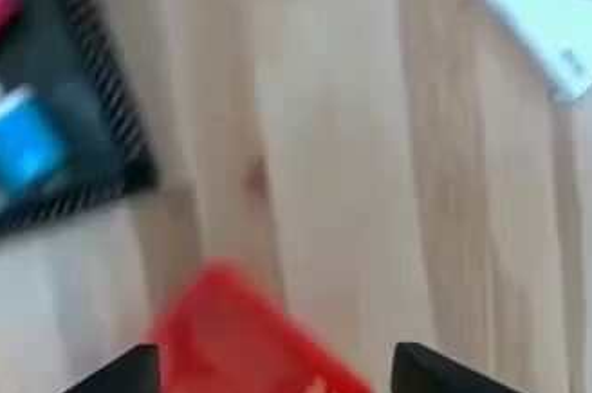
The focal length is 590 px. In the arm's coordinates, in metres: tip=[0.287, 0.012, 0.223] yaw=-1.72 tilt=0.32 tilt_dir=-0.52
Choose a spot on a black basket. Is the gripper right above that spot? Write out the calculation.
Black basket: pixel (51, 54)
Going straight down, the gripper lands at: (203, 281)
Offset right in the image ~ -0.083 m
Offset up in the image ~ 0.125 m
Image right, in the arm's axes = (cos(yaw), sin(yaw)) = (cos(-1.72), sin(-1.72)) = (-0.149, -0.989)
Image up, in the arm's axes = (-sin(yaw), cos(yaw)) = (0.989, -0.149)
Move = offset right * image right + offset up * image up = -0.083 * (-0.149, -0.989) + 0.125 * (0.989, -0.149) = (0.136, 0.063) m
Goal = tip + move = (0.287, 0.012) + (0.136, 0.063) = (0.423, 0.075) m
Length of the move = sqrt(0.136**2 + 0.063**2) = 0.150 m
Lined up (within 0.02 m)? 0.150 >= 0.02, so no
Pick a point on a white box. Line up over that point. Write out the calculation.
White box: pixel (580, 22)
Going straight down, the gripper lands at: (203, 281)
Offset right in the image ~ 0.231 m
Offset up in the image ~ 0.156 m
Image right, in the arm's axes = (cos(yaw), sin(yaw)) = (cos(-1.72), sin(-1.72)) = (-0.149, -0.989)
Image up, in the arm's axes = (-sin(yaw), cos(yaw)) = (0.989, -0.149)
Move = offset right * image right + offset up * image up = 0.231 * (-0.149, -0.989) + 0.156 * (0.989, -0.149) = (0.120, -0.252) m
Goal = tip + move = (0.287, 0.012) + (0.120, -0.252) = (0.407, -0.240) m
Length of the move = sqrt(0.120**2 + (-0.252)**2) = 0.279 m
Lined up before moving (within 0.02 m)? 0.279 >= 0.02, so no
